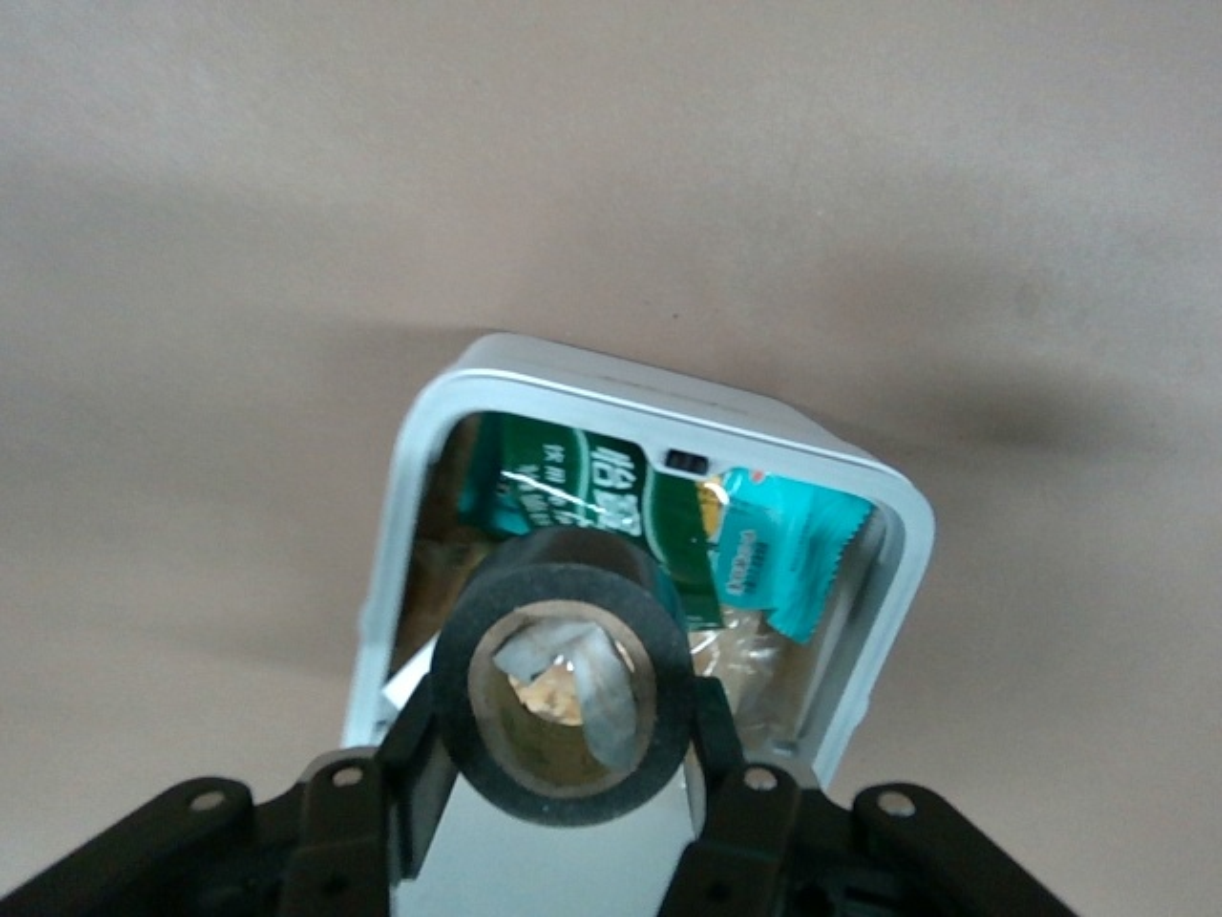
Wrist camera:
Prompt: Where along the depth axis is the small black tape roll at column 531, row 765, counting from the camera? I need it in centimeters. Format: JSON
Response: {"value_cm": 15.0}

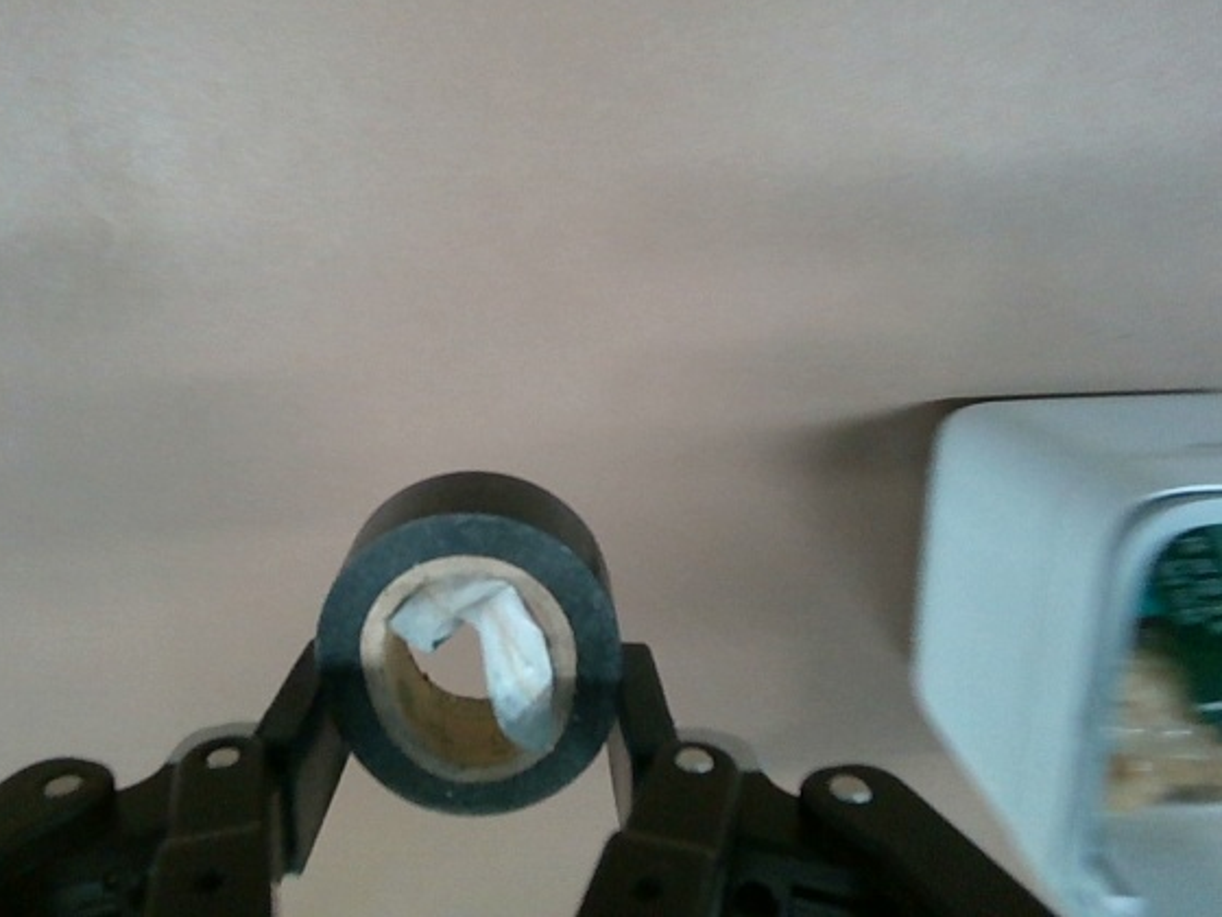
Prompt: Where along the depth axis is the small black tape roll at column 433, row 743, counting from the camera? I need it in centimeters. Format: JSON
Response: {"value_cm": 14.6}

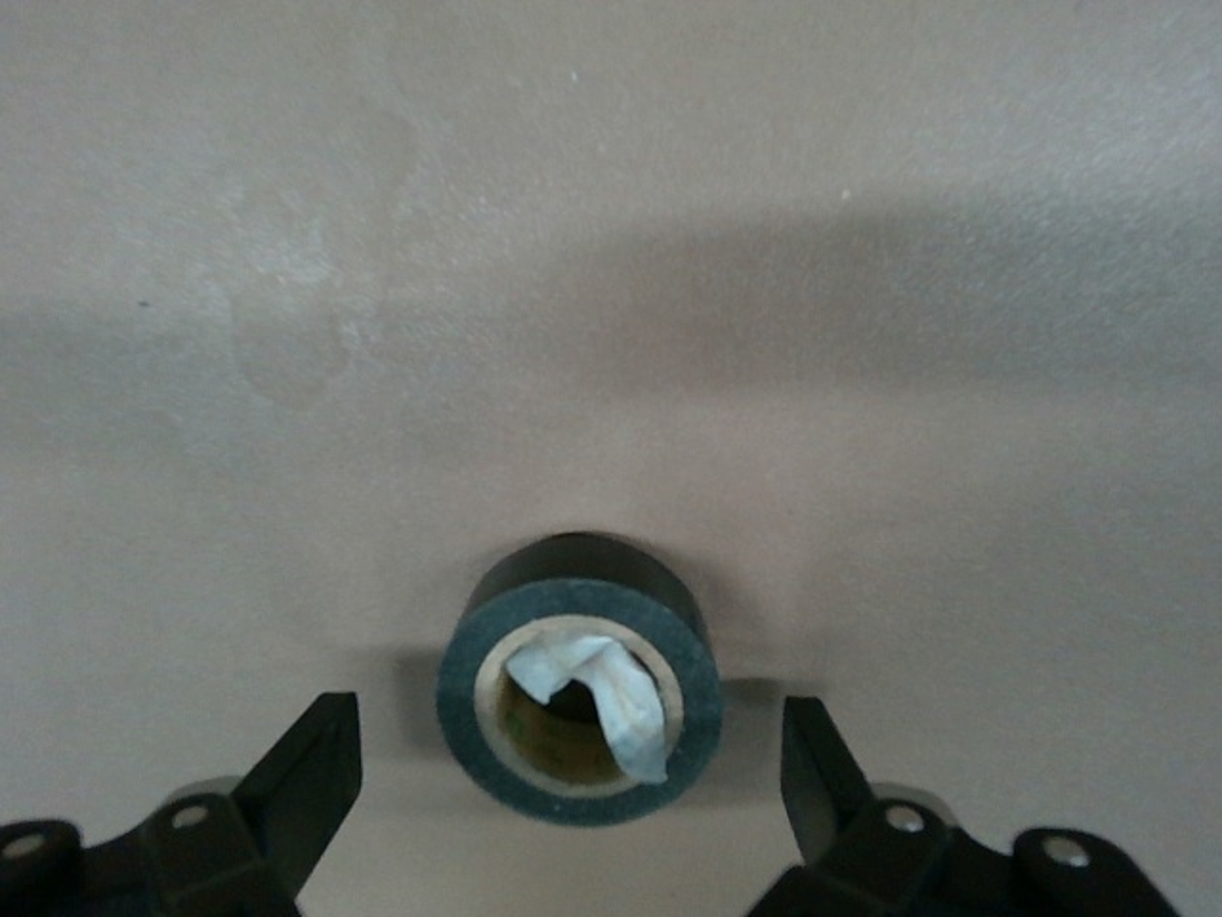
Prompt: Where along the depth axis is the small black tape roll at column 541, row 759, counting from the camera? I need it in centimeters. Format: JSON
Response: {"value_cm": 13.9}

